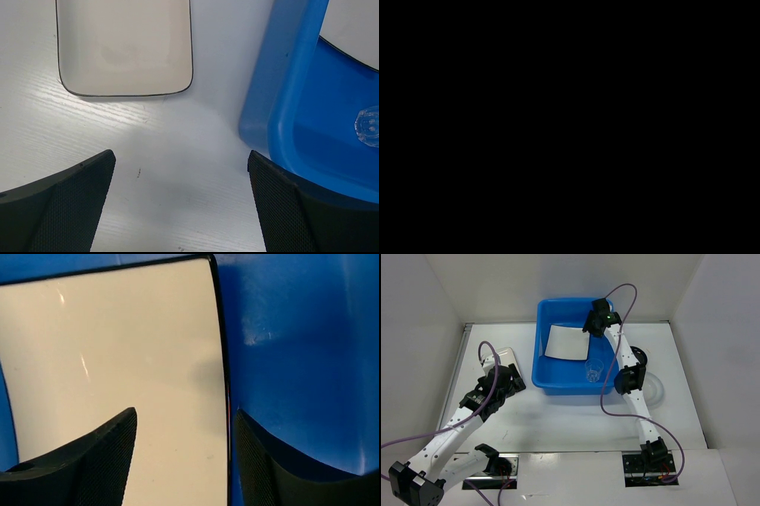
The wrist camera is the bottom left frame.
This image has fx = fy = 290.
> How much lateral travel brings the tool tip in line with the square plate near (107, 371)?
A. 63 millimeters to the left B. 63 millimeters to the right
A.
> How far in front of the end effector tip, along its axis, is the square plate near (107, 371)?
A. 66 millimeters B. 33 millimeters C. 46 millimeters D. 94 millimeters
A.
